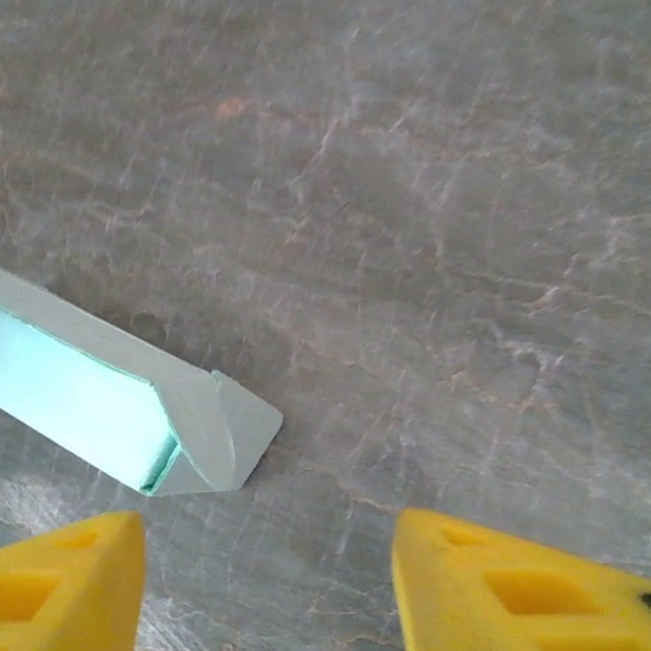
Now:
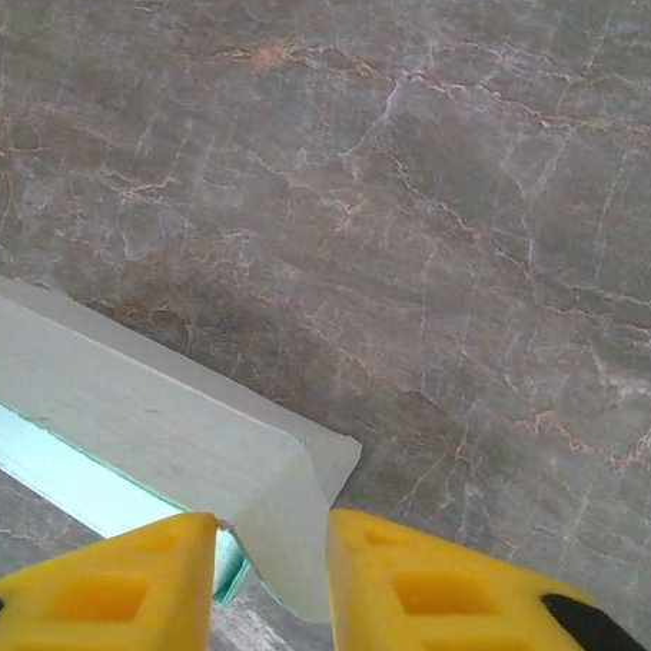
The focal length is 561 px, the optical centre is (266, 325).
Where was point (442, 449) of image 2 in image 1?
[381, 410]
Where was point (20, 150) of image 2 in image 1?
[16, 188]
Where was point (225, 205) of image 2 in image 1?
[194, 225]
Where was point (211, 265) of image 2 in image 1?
[183, 274]
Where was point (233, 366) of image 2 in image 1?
[205, 356]
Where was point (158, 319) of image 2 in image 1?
[138, 321]
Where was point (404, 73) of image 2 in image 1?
[334, 121]
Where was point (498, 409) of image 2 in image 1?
[423, 374]
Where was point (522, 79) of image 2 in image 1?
[423, 123]
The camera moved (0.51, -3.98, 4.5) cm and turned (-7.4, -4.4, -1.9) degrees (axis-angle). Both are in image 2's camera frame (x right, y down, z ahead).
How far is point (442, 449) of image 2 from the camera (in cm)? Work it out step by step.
Same point in image 1: (381, 410)
Lens distortion: small
Without the rotation = (381, 410) rotated by (7.4, 4.4, 1.9) degrees = (423, 342)
Disparity in y = 342 - 449 = -107 px
Pixels from centre = 342 - 325 = 17 px
Depth = (focal length * move down - pixels from centre * move ahead) / disparity = (561 * (-3.98) - 17 * 4.5) / (-107) = (-2232.78 - 76.5) / (-107) = -2309.28 / (-107) = 21.6 cm
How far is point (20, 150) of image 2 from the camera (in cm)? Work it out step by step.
Same point in image 1: (16, 188)
Lens distortion: small
Without the rotation = (16, 188) rotated by (7.4, 4.4, 1.9) degrees = (63, 106)
Disparity in y = 106 - 150 = -44 px
Pixels from centre = 106 - 325 = -219 px
Depth = (focal length * move down - pixels from centre * move ahead) / disparity = (561 * (-3.98) - (-219) * 4.5) / (-44) = (-2232.78 - (-985.5)) / (-44) = -1247.28 / (-44) = 28.3 cm
